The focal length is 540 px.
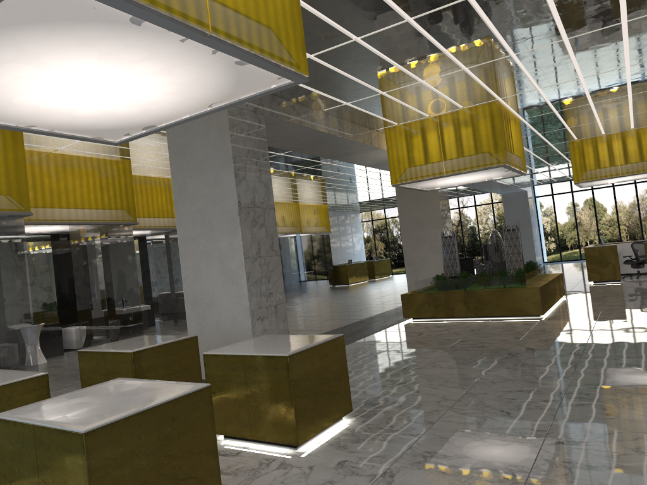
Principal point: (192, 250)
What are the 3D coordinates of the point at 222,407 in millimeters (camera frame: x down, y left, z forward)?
(1999, -379, 6894)

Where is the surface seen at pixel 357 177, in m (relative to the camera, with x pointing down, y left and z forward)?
(-3.57, -8.10, 26.37)

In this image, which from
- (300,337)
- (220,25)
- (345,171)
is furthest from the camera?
(345,171)

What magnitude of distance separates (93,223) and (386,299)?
15.3 m

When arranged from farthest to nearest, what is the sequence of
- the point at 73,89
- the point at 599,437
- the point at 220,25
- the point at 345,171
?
the point at 345,171, the point at 599,437, the point at 73,89, the point at 220,25

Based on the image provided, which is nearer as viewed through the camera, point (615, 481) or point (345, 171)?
point (615, 481)

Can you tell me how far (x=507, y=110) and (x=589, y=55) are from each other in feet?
13.0

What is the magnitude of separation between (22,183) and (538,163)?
27.5 metres

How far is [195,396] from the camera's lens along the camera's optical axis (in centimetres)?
494

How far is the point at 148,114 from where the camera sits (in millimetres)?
6450

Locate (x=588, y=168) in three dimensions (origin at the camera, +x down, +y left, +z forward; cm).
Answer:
(-333, -1612, 2193)

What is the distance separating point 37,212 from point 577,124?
728 inches

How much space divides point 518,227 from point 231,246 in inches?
445

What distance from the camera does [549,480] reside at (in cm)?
491

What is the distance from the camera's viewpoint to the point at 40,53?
445 cm

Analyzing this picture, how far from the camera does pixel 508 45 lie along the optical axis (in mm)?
10477

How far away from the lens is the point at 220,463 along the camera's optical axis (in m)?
6.19

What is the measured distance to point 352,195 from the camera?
112 feet

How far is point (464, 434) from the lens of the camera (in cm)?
632

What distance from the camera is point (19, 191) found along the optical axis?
12.0 m

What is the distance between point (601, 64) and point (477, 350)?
283 inches

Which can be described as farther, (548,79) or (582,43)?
(548,79)

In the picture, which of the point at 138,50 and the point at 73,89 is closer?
the point at 138,50
